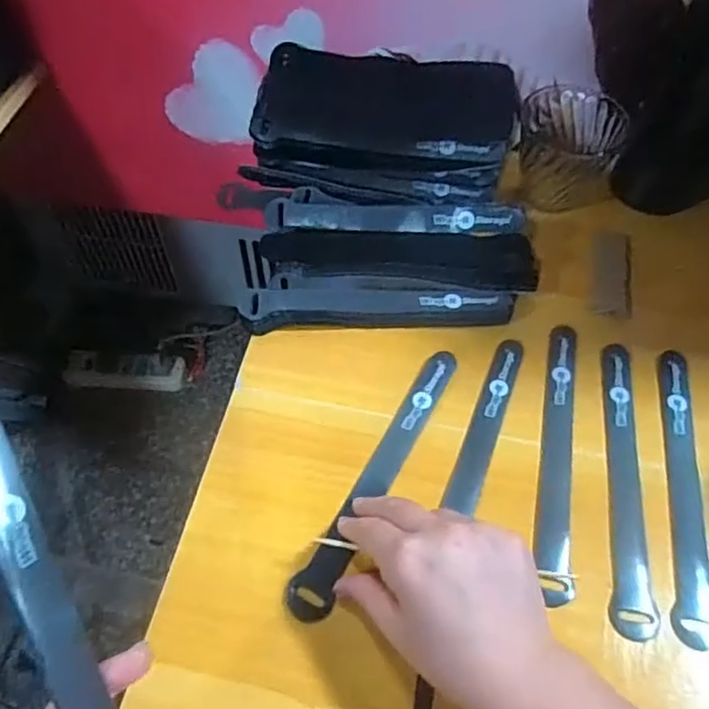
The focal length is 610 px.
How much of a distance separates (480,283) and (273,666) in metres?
0.293

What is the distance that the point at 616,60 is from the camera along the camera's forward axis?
20.79 inches

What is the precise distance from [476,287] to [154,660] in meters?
0.320

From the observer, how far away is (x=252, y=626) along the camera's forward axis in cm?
34.5

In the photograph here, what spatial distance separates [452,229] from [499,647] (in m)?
0.310

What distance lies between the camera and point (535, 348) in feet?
1.506

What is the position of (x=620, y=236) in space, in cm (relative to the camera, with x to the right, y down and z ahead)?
(23.0, -10.2, 53.1)

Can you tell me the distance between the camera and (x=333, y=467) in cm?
40.1

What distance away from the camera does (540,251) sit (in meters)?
0.526

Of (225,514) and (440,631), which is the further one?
(225,514)

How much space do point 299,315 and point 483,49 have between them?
11.88 inches

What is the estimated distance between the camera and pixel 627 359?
0.452m

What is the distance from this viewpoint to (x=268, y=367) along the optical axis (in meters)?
0.440

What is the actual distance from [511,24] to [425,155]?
0.143 metres

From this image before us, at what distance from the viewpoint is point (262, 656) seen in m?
0.339

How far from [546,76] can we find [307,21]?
0.734ft

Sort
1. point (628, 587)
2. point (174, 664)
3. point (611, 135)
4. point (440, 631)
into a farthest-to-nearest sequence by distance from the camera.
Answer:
point (611, 135), point (628, 587), point (174, 664), point (440, 631)

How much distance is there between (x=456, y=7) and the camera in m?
0.533

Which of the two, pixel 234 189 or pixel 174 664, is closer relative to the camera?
pixel 174 664

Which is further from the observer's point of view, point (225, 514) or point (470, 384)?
point (470, 384)

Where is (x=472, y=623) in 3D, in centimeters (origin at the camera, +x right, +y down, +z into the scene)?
(5.4, 12.4, 28.2)

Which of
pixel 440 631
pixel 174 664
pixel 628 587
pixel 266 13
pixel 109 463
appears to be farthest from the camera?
pixel 109 463

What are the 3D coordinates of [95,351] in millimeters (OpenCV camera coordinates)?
(-423, -5, 1004)
